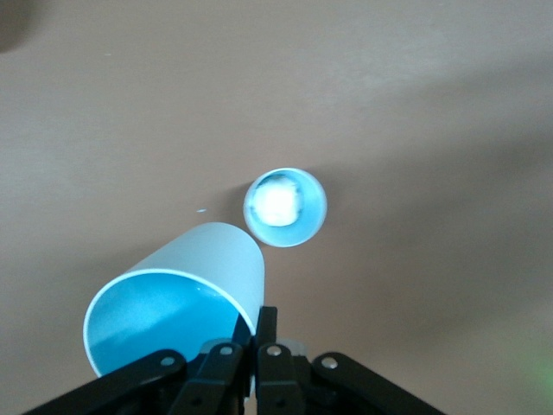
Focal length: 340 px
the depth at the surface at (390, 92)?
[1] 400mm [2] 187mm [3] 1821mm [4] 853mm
1
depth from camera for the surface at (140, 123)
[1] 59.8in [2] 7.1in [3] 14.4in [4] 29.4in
3
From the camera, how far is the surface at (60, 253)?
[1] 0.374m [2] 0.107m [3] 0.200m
1
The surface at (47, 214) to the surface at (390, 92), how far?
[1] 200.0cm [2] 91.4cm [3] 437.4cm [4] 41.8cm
4
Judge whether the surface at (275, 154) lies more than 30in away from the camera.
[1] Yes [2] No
2
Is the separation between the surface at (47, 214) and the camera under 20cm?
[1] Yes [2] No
2
